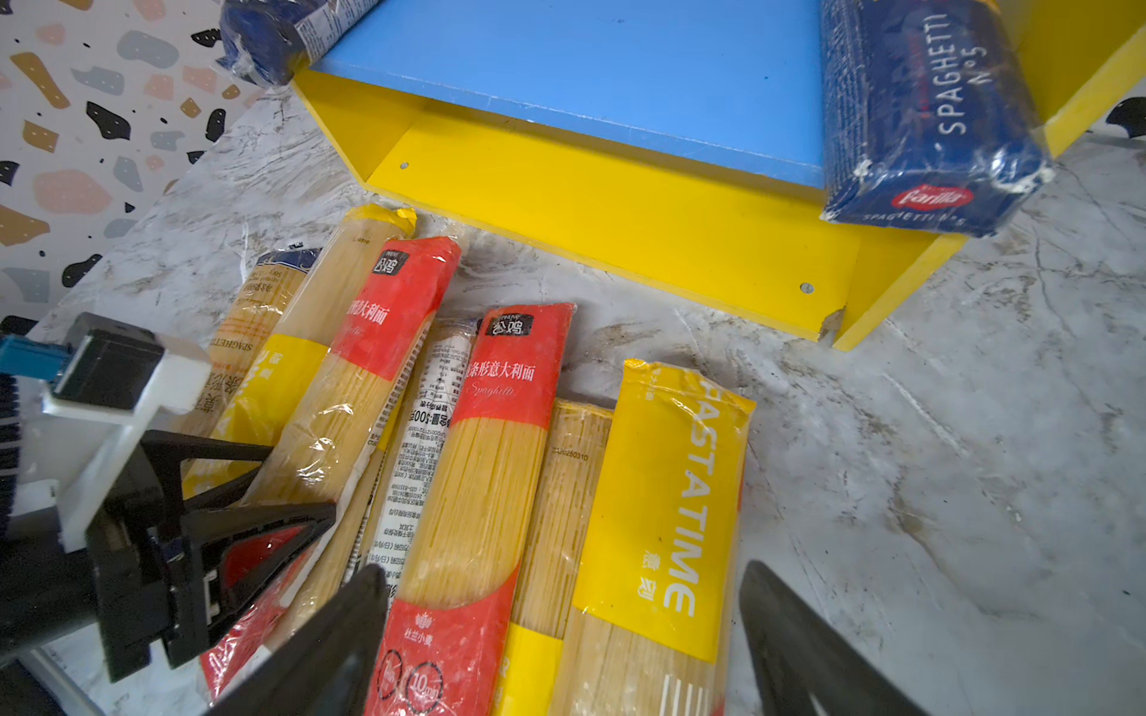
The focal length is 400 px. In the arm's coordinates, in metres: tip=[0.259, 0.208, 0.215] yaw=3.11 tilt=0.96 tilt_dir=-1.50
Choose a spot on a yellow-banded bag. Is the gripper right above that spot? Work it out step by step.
Yellow-banded bag: at (670, 496)
Spot straight below the gripper: (601, 582)
Offset right in the picture ≈ 0.043 m
Offset up in the picture ≈ 0.041 m
Picture right, in the arm's axes = (cos(yaw), sin(yaw)) = (cos(3.11), sin(3.11)) = (-1.000, 0.032)
Picture up, in the arm's axes = (-sin(yaw), cos(yaw)) = (-0.032, -1.000)
Move = offset right × picture right + offset up × picture up = 0.043 × (-1.000, 0.032) + 0.041 × (-0.032, -1.000) = (-0.044, -0.040) m
Target = tip + move = (0.259, 0.208) + (-0.044, -0.040) = (0.215, 0.168) m
Distance to move = √((-0.044)² + (-0.040)²) = 0.059 m
Lined up (within 0.02 m)? 0.059 ≥ 0.02, so no
